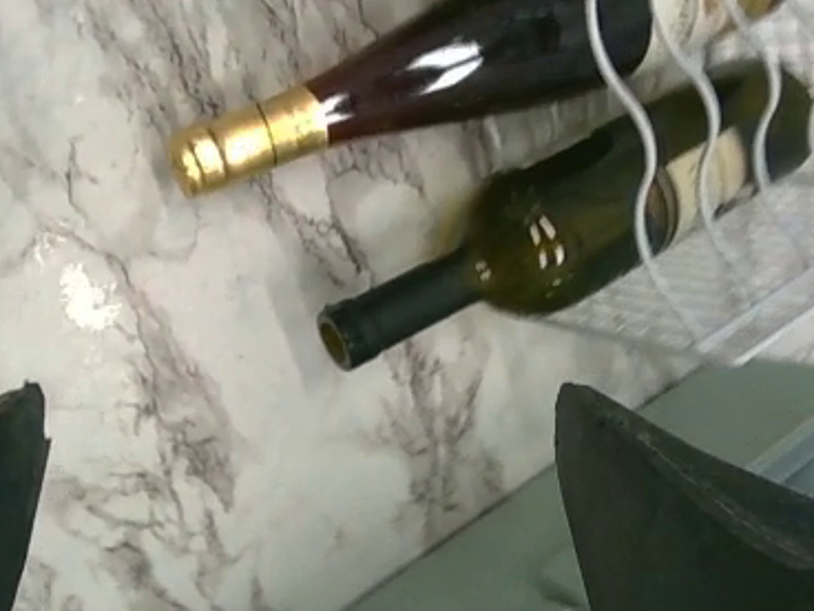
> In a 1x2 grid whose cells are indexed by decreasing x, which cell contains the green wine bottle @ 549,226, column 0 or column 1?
column 0
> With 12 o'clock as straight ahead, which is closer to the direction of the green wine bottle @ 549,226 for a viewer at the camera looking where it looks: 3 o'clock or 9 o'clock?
3 o'clock
